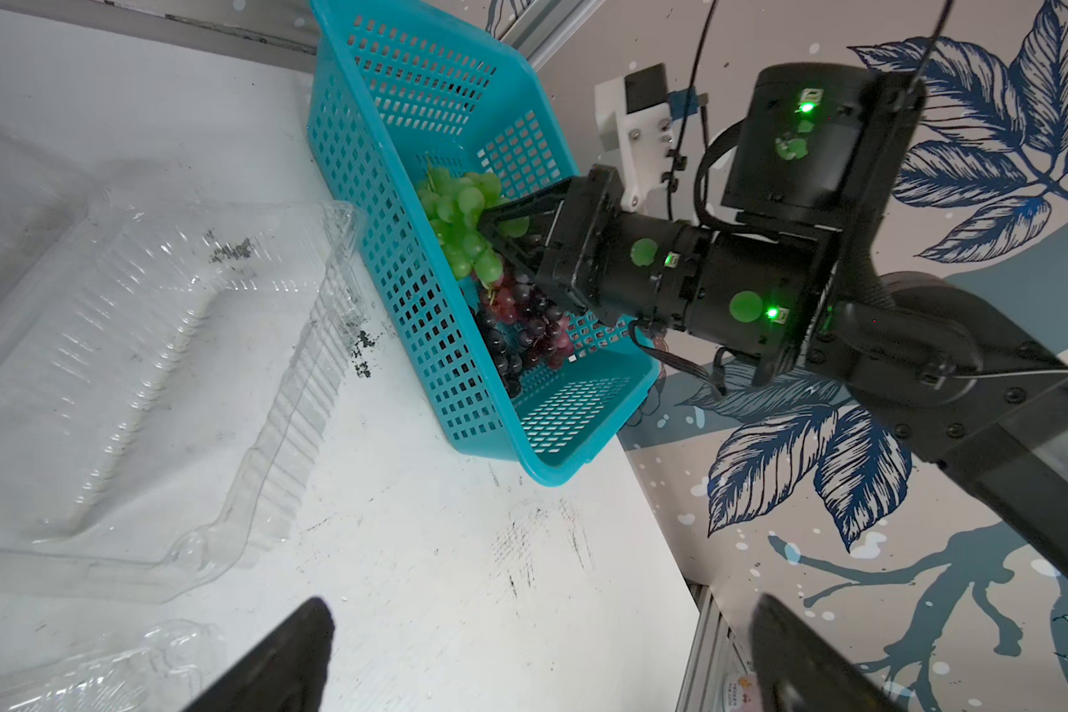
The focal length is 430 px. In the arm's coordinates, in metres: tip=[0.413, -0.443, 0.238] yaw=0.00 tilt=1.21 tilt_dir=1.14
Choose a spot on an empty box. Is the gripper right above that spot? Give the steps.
Empty box: pixel (129, 395)
Going straight down, the gripper lands at: (225, 635)
Offset right in the picture ≈ -0.078 m
Offset up in the picture ≈ 0.099 m
Picture right, in the arm's axes = (cos(yaw), sin(yaw)) = (cos(0.00), sin(0.00)) = (1.000, 0.000)
Picture up, in the arm's axes = (-sin(yaw), cos(yaw)) = (0.000, 1.000)
Move = offset right · picture right + offset up · picture up = -0.078 · (1.000, 0.000) + 0.099 · (0.000, 1.000) = (-0.078, 0.099) m
Target = tip + move = (0.413, -0.443) + (-0.078, 0.099) = (0.335, -0.344) m
Length of the move = √((-0.078)² + 0.099²) = 0.126 m
Lined up (within 0.02 m)? 0.126 ≥ 0.02, so no
